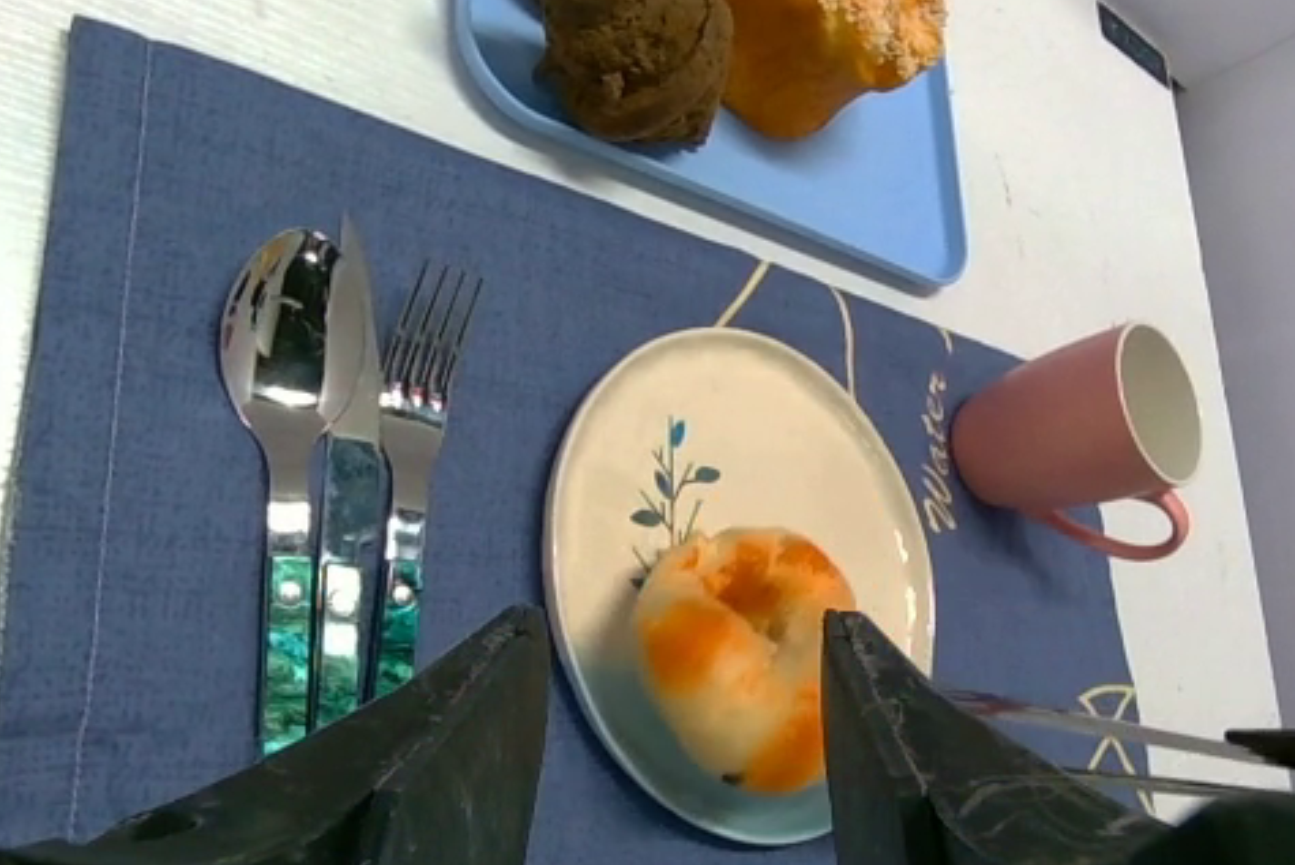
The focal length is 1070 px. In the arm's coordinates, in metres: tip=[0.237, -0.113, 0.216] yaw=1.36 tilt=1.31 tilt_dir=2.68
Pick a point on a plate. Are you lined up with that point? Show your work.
Plate: pixel (742, 435)
Where the gripper would land if it went straight down: (205, 748)
Error right in the picture ≈ 0.190 m
Error up in the picture ≈ 0.144 m
Picture right, in the arm's axes = (cos(yaw), sin(yaw)) = (cos(1.36), sin(1.36)) = (0.209, 0.978)
Picture up, in the arm's axes = (-sin(yaw), cos(yaw)) = (-0.978, 0.209)
Move = error right × picture right + error up × picture up = 0.190 × (0.209, 0.978) + 0.144 × (-0.978, 0.209) = (-0.101, 0.216) m
Goal = tip + move = (0.237, -0.113) + (-0.101, 0.216) = (0.136, 0.103) m
Length of the move = √((-0.101)² + 0.216²) = 0.238 m
Lined up (within 0.02 m)? 0.238 ≥ 0.02, so no
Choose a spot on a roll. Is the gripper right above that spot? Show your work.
Roll: pixel (742, 653)
Where the gripper would land if it went straight down: (205, 748)
Error right in the picture ≈ 0.141 m
Error up in the picture ≈ 0.037 m
Picture right, in the arm's axes = (cos(yaw), sin(yaw)) = (cos(1.36), sin(1.36)) = (0.209, 0.978)
Picture up, in the arm's axes = (-sin(yaw), cos(yaw)) = (-0.978, 0.209)
Move = error right × picture right + error up × picture up = 0.141 × (0.209, 0.978) + 0.037 × (-0.978, 0.209) = (-0.007, 0.146) m
Goal = tip + move = (0.237, -0.113) + (-0.007, 0.146) = (0.230, 0.033) m
Length of the move = √((-0.007)² + 0.146²) = 0.146 m
Lined up (within 0.02 m)? 0.146 ≥ 0.02, so no
